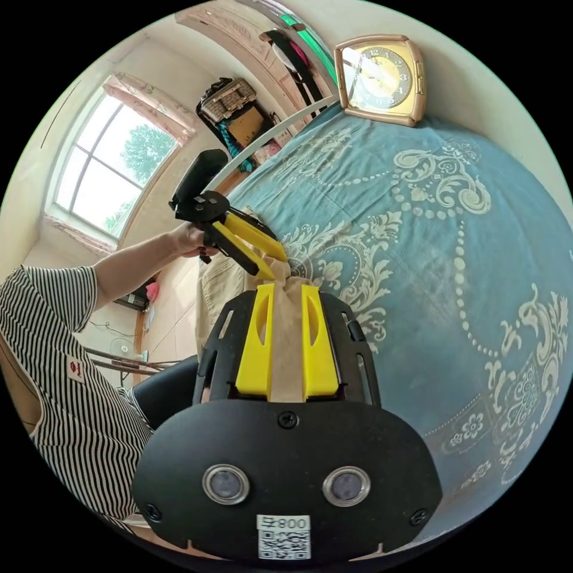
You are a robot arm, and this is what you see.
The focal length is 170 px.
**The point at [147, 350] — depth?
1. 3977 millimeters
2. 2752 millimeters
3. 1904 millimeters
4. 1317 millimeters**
3

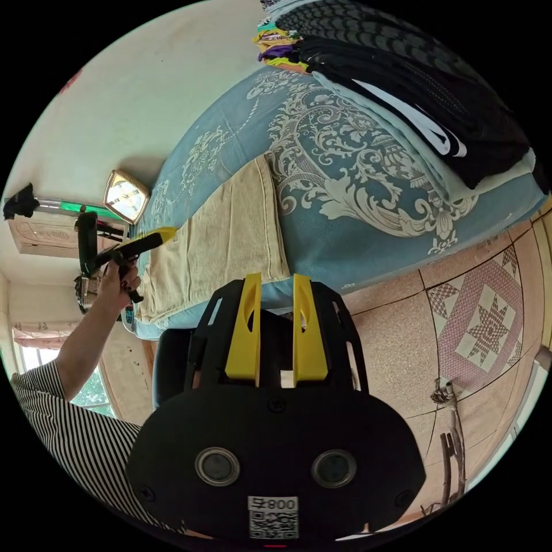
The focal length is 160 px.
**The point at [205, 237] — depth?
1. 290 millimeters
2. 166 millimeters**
1

